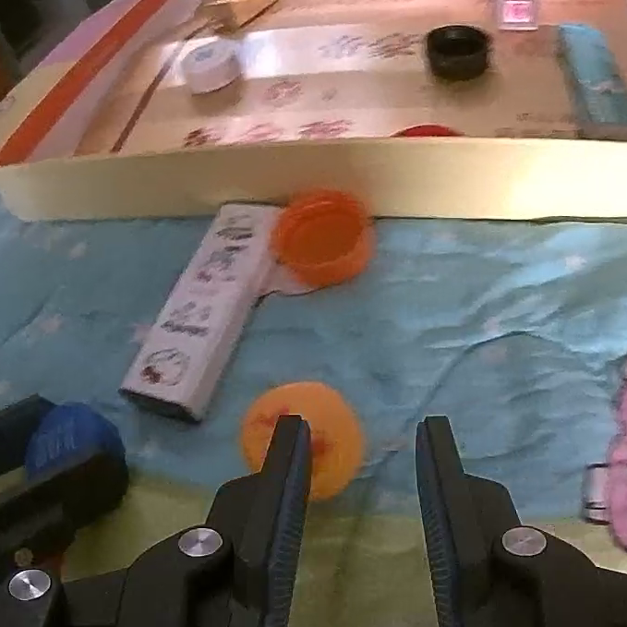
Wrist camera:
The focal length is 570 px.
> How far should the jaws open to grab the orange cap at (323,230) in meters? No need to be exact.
0.03
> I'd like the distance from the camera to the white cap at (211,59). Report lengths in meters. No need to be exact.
0.25
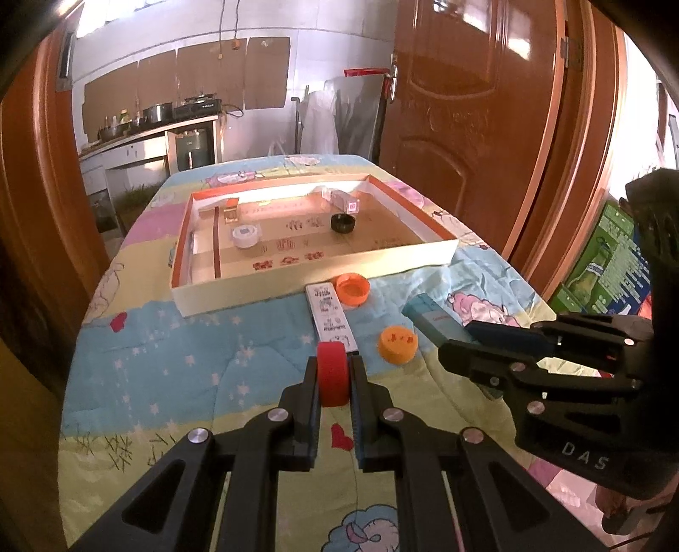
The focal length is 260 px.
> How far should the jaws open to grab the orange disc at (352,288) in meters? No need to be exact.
0.03
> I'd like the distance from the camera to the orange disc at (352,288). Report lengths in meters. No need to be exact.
0.23
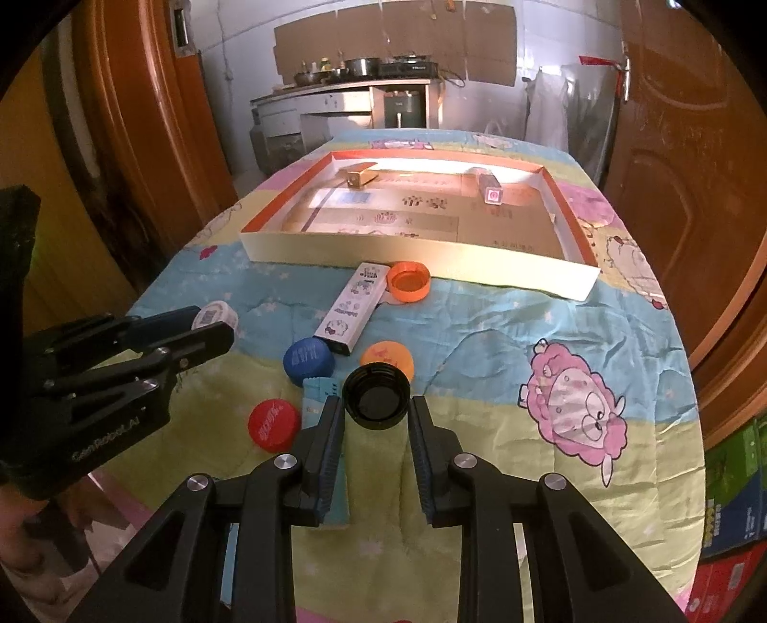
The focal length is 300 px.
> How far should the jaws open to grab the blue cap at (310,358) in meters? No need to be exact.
0.03
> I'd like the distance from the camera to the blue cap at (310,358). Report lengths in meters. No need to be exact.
0.17
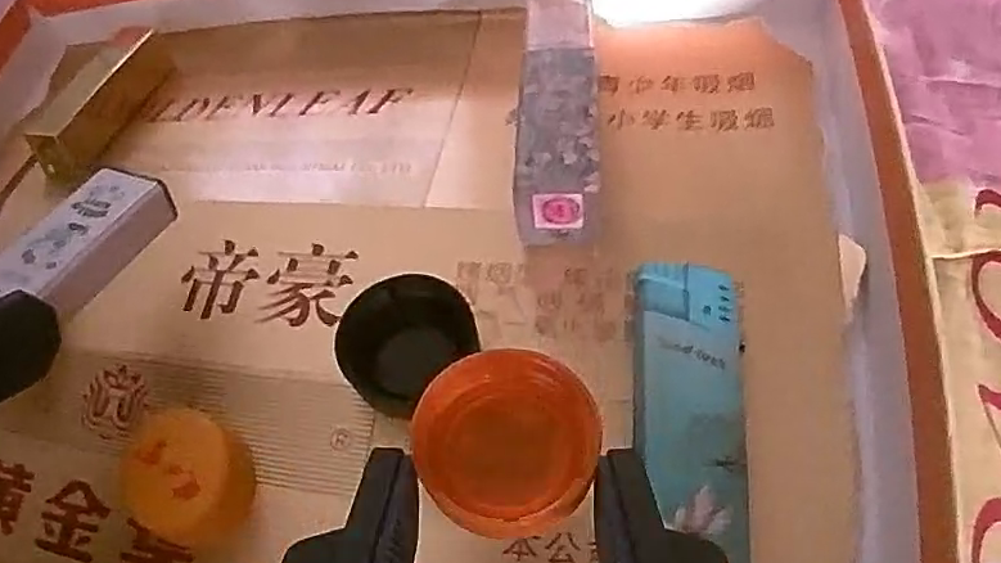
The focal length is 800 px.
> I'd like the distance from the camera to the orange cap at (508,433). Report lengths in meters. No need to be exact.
0.13
